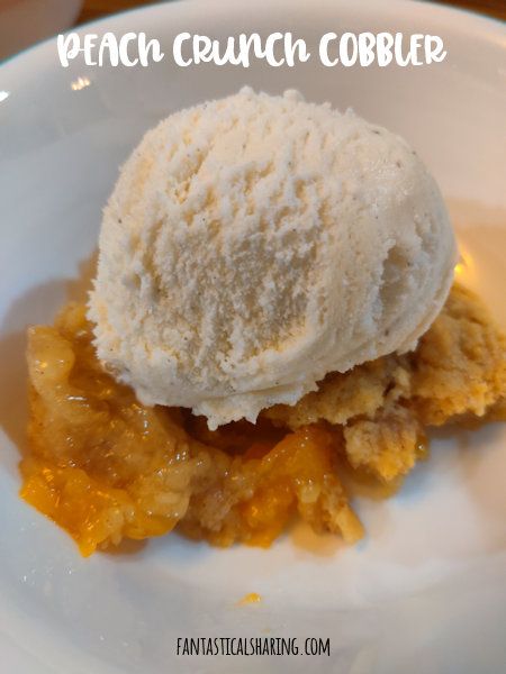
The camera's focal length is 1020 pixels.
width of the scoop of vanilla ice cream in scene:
6.2 cm
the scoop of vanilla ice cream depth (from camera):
16.8 cm
